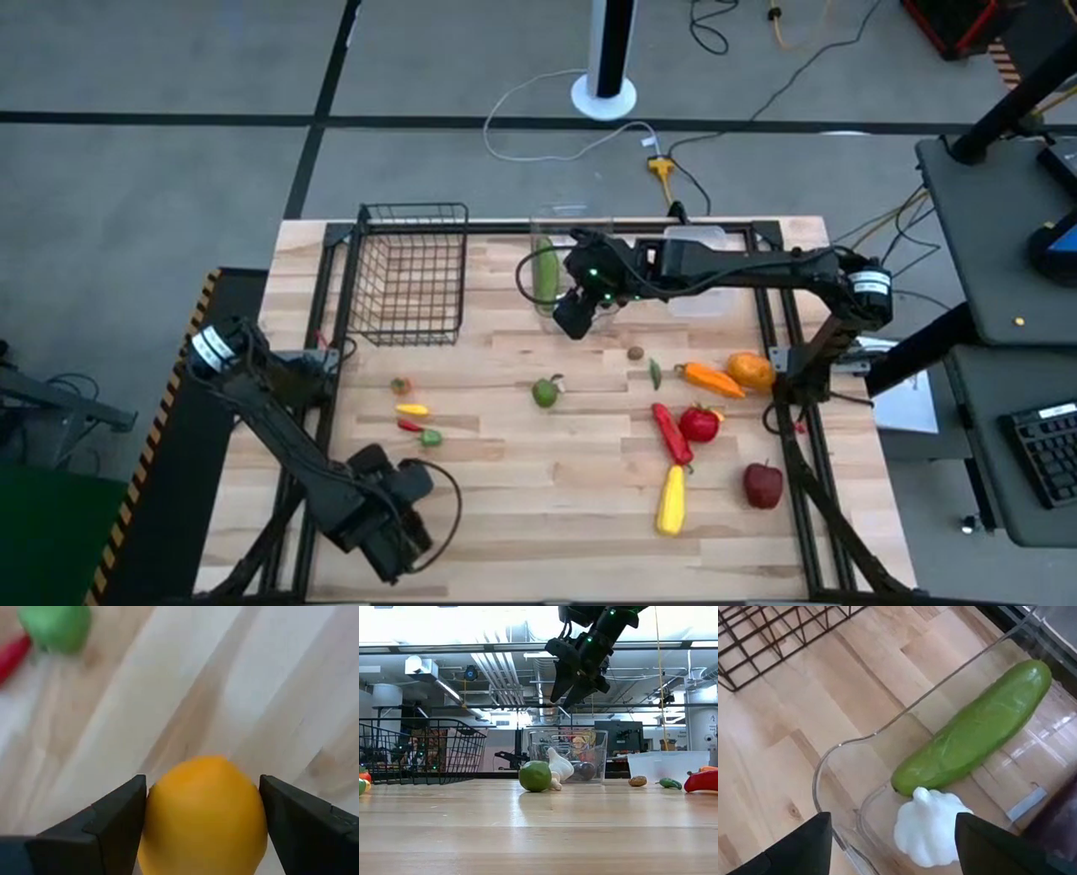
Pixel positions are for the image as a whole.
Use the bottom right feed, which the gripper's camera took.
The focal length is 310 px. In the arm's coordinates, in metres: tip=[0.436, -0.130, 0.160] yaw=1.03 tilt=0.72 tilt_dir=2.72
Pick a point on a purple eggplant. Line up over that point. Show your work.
Purple eggplant: pixel (1074, 793)
Where the gripper would land: (905, 865)
Offset right in the image ≈ 0.129 m
Offset up in the image ≈ 0.048 m
Image right, in the arm's axes = (cos(yaw), sin(yaw)) = (cos(1.03), sin(1.03)) = (0.515, 0.857)
Image up, in the arm's axes = (-sin(yaw), cos(yaw)) = (-0.857, 0.515)
Move = offset right * image right + offset up * image up = 0.129 * (0.515, 0.857) + 0.048 * (-0.857, 0.515) = (0.025, 0.135) m
Goal = tip + move = (0.436, -0.130) + (0.025, 0.135) = (0.461, 0.005) m
Distance to move = sqrt(0.025^2 + 0.135^2) = 0.137 m
Lined up before moving (within 0.02 m)? 0.137 >= 0.02, so no
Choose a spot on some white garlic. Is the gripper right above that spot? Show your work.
White garlic: pixel (929, 826)
Where the gripper would land: (905, 865)
Offset right in the image ≈ 0.018 m
Offset up in the image ≈ 0.021 m
Image right, in the arm's axes = (cos(yaw), sin(yaw)) = (cos(1.03), sin(1.03)) = (0.515, 0.857)
Image up, in the arm's axes = (-sin(yaw), cos(yaw)) = (-0.857, 0.515)
Move = offset right * image right + offset up * image up = 0.018 * (0.515, 0.857) + 0.021 * (-0.857, 0.515) = (-0.009, 0.026) m
Goal = tip + move = (0.436, -0.130) + (-0.009, 0.026) = (0.427, -0.104) m
Distance to move = sqrt((-0.009)^2 + 0.026^2) = 0.028 m
Lined up (within 0.02 m)? 0.028 >= 0.02, so no
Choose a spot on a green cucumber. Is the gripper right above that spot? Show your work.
Green cucumber: pixel (974, 727)
Where the gripper would land: (905, 865)
Offset right in the image ≈ 0.058 m
Offset up in the image ≈ 0.100 m
Image right, in the arm's axes = (cos(yaw), sin(yaw)) = (cos(1.03), sin(1.03)) = (0.515, 0.857)
Image up, in the arm's axes = (-sin(yaw), cos(yaw)) = (-0.857, 0.515)
Move = offset right * image right + offset up * image up = 0.058 * (0.515, 0.857) + 0.100 * (-0.857, 0.515) = (-0.056, 0.101) m
Goal = tip + move = (0.436, -0.130) + (-0.056, 0.101) = (0.380, -0.029) m
Distance to move = sqrt((-0.056)^2 + 0.101^2) = 0.115 m
Lined up (within 0.02 m)? 0.115 >= 0.02, so no
